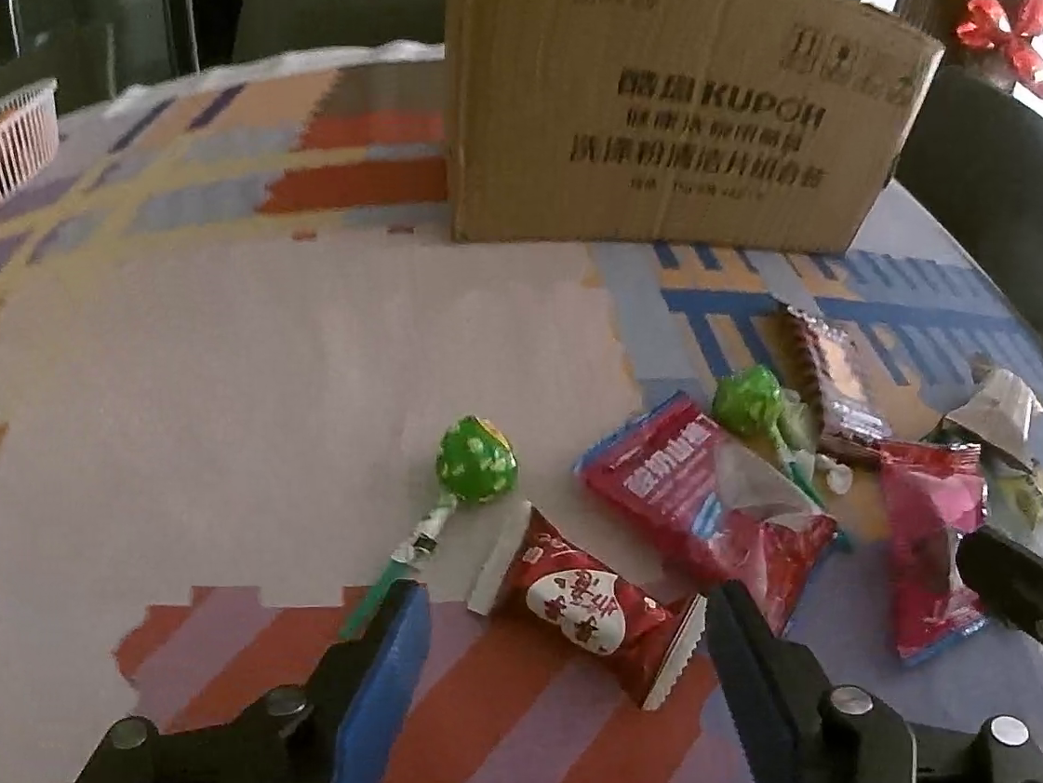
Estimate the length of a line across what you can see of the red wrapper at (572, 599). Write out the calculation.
True size ≈ 6.1 cm
Edge pixels: (490, 555), (688, 661)
Size in pixels = √((688 − 490)² + (661 − 555)²) = 225 px
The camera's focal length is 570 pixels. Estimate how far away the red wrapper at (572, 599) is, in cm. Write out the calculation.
Depth = focal length × true size ÷ size in pixels = 570 × 6.1 ÷ 225 = 15.5 cm
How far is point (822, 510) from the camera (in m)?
0.17
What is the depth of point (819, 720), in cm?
7.2
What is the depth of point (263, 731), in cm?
6.6
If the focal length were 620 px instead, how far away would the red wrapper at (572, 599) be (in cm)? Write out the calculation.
Depth = focal length × true size ÷ size in pixels = 620 × 6.1 ÷ 225 = 16.8 cm
